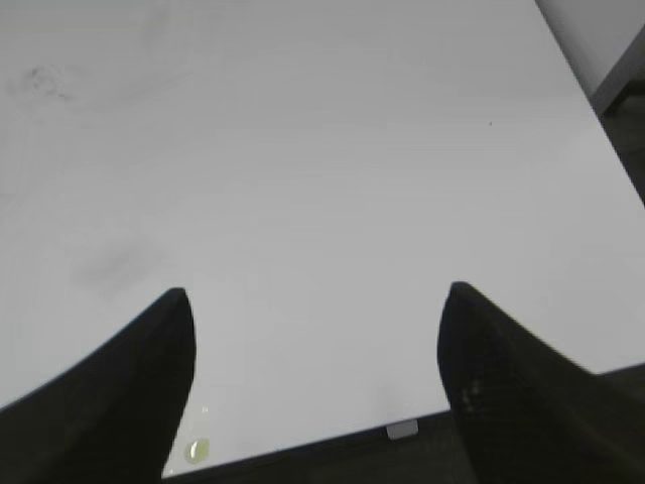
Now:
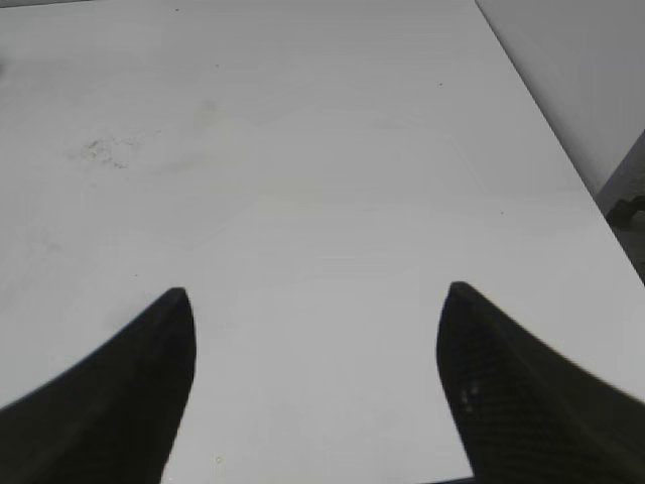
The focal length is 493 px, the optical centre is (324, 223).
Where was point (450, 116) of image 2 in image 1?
[434, 17]
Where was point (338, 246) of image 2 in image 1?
[316, 177]
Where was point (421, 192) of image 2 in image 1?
[404, 109]
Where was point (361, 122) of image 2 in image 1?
[334, 30]
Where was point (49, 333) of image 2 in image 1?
[15, 292]
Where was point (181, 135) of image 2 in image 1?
[133, 58]
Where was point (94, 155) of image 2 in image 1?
[36, 89]
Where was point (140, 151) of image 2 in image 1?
[88, 81]
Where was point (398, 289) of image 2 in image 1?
[382, 220]
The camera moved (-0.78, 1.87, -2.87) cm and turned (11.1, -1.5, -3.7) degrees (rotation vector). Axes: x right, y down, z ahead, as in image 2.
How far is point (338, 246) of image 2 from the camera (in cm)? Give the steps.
Same point in image 1: (316, 177)
Lens distortion: small
With the camera's turn undone = (316, 177) rotated by (-11.1, 1.5, 3.7) degrees = (329, 273)
Parallax in y = 273 - 246 = 27 px
Pixels from centre = 273 - 223 = 50 px
Depth = (focal length · move down - pixels from centre · move ahead) / parallax = (493 · 1.87 - 50 · (-2.87)) / 27 = (921.91 - (-143.5)) / 27 = 1065.41 / 27 = 39.5 cm
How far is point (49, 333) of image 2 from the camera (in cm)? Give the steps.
Same point in image 1: (15, 292)
Lens distortion: small
With the camera's turn undone = (15, 292) rotated by (-11.1, 1.5, 3.7) degrees = (13, 371)
Parallax in y = 371 - 333 = 38 px
Pixels from centre = 371 - 223 = 148 px
Depth = (focal length · move down - pixels from centre · move ahead) / parallax = (493 · 1.87 - 148 · (-2.87)) / 38 = (921.91 - (-424.76)) / 38 = 1346.67 / 38 = 35.4 cm
